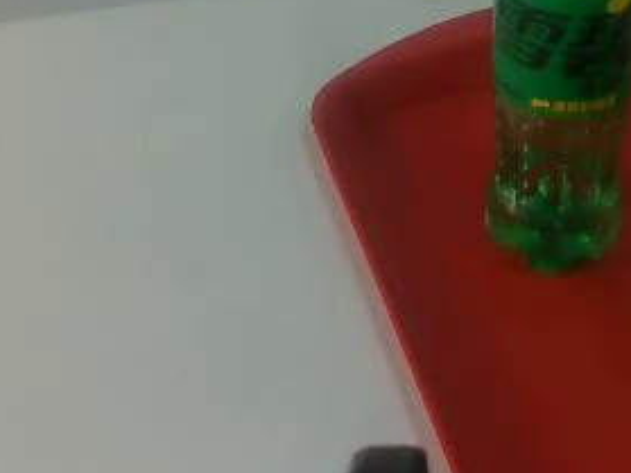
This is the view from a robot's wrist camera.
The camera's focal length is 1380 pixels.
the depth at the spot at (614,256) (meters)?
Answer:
0.622 meters
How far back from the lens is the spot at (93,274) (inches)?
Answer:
25.0 inches
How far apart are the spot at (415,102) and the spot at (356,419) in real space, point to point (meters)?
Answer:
0.203 meters
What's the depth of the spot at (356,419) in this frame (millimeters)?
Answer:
566 millimeters
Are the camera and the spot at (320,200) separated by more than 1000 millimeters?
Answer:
No
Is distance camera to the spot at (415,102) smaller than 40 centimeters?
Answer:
No
